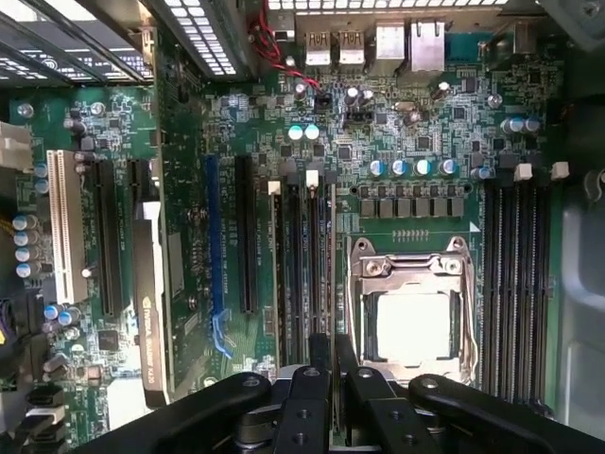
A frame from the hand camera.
What's the straight distance from the spot at (36, 189) over to the CPU socket seen at (413, 321)?

around 0.232 m

The CPU socket seen at (413, 321) — depth?

around 0.216 m

What distance separates the spot at (88, 234) from the camera?

around 0.216 m

What's the distance between the spot at (326, 306) and the spot at (392, 67)?

around 0.137 m

Find the depth of the spot at (326, 306).

around 0.219 m

please estimate depth for the spot at (208, 226)

around 0.203 m

I want to know how far the spot at (392, 67) is from the camera.

around 0.196 m

How far off is the spot at (289, 284) from whoever took this picture?

around 0.217 m

